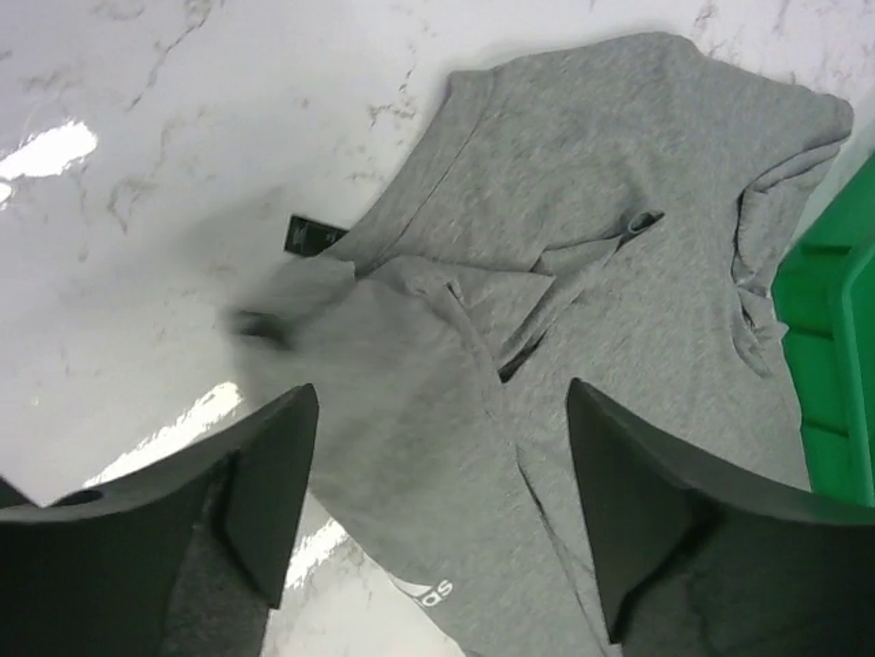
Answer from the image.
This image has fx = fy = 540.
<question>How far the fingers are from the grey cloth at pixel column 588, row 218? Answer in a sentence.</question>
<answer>The separation between the fingertips and the grey cloth at pixel column 588, row 218 measures 8.1in.</answer>
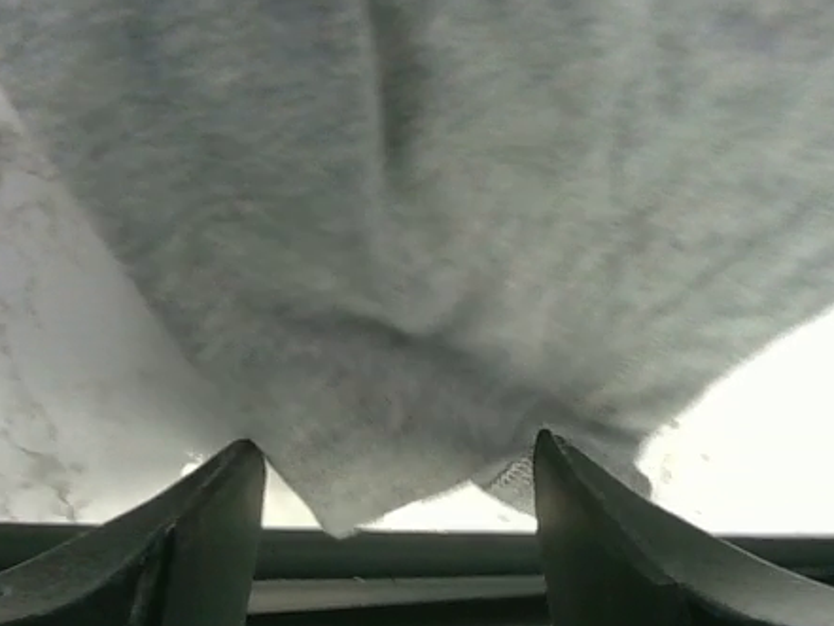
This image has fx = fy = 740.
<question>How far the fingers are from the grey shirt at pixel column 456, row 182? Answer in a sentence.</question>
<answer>The separation between the fingertips and the grey shirt at pixel column 456, row 182 measures 2.2in.</answer>
